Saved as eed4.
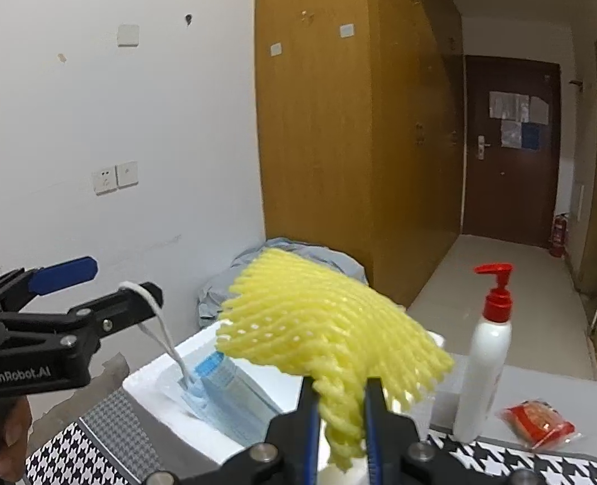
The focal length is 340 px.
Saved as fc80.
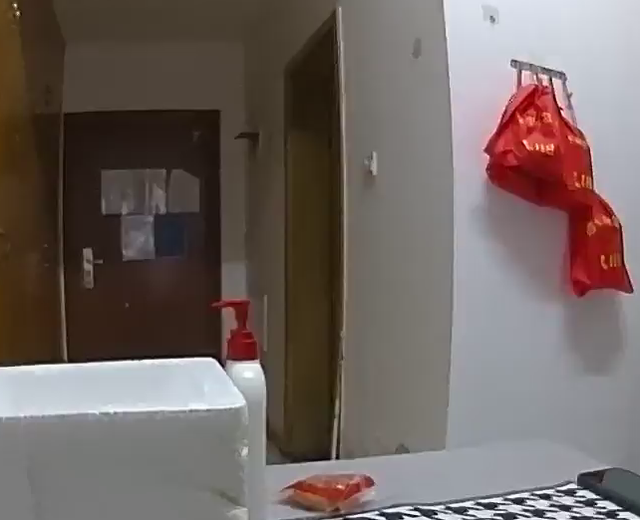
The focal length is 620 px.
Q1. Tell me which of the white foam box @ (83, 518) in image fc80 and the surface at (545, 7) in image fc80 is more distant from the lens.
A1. The surface at (545, 7) in image fc80.

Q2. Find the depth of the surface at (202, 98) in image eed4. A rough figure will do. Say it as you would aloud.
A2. One hundred thirty centimetres.

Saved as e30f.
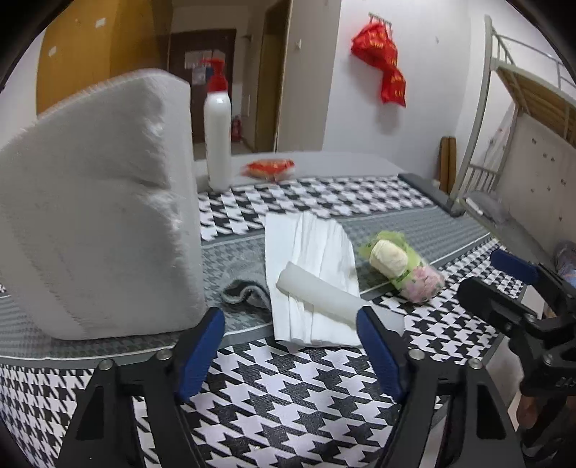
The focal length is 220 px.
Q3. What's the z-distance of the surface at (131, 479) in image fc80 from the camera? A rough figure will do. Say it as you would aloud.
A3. Twenty-six centimetres.

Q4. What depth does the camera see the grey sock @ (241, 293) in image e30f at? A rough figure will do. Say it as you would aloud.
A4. Sixteen centimetres.

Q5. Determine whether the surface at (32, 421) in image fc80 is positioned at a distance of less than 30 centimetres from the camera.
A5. Yep.

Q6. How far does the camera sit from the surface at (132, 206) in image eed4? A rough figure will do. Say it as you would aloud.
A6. One hundred twelve centimetres.

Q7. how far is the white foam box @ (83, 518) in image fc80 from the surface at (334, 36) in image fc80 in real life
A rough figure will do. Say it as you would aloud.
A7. Two hundred thirty-eight centimetres.

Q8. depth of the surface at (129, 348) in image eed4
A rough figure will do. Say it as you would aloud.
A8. One hundred thirteen centimetres.

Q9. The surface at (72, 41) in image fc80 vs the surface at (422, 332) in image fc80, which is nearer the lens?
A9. The surface at (422, 332) in image fc80.

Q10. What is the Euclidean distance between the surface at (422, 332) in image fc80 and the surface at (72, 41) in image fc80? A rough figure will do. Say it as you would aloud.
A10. Three hundred twenty-five centimetres.

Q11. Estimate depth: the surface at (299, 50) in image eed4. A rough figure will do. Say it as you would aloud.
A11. One hundred thirty-five centimetres.

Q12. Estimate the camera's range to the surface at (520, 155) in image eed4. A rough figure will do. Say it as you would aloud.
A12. Two hundred ninety-two centimetres.

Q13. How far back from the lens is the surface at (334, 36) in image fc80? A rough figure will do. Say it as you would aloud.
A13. Two hundred thirty-nine centimetres.

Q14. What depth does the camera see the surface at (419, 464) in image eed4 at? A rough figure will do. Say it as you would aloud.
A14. Six centimetres.

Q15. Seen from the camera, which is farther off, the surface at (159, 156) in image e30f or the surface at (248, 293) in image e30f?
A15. The surface at (248, 293) in image e30f.

